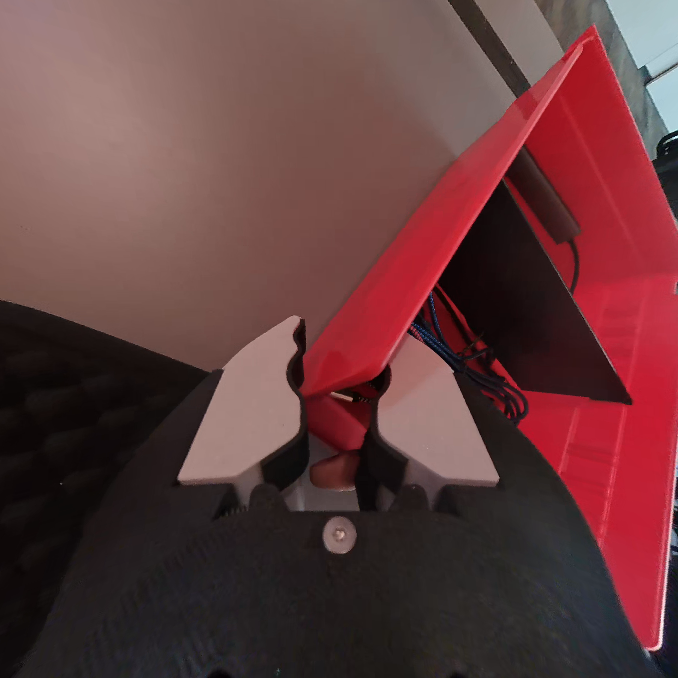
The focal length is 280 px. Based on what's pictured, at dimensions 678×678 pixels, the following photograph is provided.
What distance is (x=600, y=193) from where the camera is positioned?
23.9 cm

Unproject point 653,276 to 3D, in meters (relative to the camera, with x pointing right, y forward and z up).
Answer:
(0.285, 0.257, 0.056)

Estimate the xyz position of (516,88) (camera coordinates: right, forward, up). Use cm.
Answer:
(21.2, 33.9, 29.8)

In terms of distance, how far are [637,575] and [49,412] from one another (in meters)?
0.284

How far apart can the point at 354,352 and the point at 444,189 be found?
15.3 cm

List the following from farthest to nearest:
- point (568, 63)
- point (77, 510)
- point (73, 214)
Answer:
1. point (568, 63)
2. point (73, 214)
3. point (77, 510)

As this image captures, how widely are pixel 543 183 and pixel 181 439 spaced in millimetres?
320

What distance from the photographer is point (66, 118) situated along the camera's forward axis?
12.8 centimetres

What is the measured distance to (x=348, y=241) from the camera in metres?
0.198

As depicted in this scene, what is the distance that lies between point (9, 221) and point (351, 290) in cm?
16.4

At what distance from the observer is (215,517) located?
5.6 cm

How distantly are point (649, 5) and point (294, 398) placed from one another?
5.195 meters

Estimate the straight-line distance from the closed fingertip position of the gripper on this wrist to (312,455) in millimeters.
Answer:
82

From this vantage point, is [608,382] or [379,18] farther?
[379,18]

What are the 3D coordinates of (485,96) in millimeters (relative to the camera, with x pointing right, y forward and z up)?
(157, 304, 259)

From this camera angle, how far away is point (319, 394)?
0.111 metres

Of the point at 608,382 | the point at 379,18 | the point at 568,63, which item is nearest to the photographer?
the point at 568,63

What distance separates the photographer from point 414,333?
18.6 centimetres

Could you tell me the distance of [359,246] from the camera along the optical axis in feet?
0.662

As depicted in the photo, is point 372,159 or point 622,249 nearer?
point 372,159

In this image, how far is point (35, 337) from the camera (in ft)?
0.339

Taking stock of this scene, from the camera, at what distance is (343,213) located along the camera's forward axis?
19.8 cm

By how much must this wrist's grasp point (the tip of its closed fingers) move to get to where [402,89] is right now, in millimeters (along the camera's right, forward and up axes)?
(54, 96, 203)

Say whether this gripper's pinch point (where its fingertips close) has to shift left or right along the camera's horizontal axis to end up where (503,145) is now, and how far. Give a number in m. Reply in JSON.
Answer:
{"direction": "right", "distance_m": 0.079}

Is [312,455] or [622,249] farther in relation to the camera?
[622,249]

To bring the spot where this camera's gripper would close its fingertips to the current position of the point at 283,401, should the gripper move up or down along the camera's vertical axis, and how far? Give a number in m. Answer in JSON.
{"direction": "down", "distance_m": 0.026}
